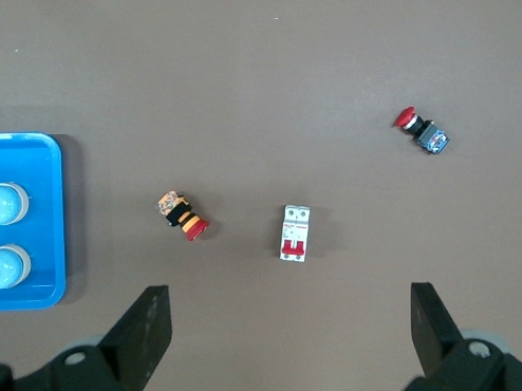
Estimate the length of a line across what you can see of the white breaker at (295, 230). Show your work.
True size: about 7.6 cm
Edges: (292, 260), (298, 206)
Size in pixels = sqrt((298 - 292)^2 + (260 - 206)^2) = 54 px
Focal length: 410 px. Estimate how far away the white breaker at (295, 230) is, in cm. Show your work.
Distance = focal length * true size / size in pixels = 410 * 7.6 / 54 = 57.7 cm
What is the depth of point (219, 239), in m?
0.64
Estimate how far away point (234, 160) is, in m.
0.64
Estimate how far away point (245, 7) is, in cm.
63.4
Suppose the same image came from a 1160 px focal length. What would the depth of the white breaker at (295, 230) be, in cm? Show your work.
Distance = focal length * true size / size in pixels = 1160 * 7.6 / 54 = 163.3 cm
